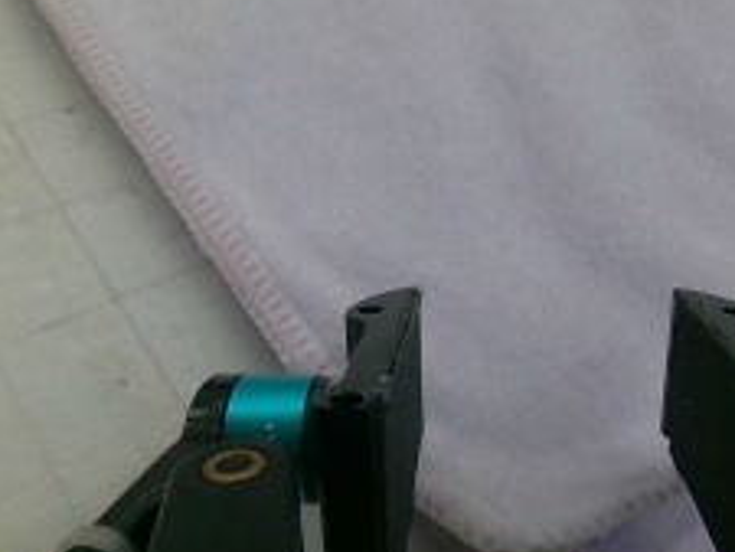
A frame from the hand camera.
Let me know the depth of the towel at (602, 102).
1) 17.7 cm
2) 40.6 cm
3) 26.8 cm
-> 1
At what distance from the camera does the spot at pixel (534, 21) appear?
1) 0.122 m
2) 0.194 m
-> 2
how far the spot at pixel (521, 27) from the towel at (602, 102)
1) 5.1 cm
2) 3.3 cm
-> 2
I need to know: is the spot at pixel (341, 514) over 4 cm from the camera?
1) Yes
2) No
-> 1
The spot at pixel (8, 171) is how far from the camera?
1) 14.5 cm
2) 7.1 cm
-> 1
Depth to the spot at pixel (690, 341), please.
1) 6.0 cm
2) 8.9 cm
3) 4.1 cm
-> 2
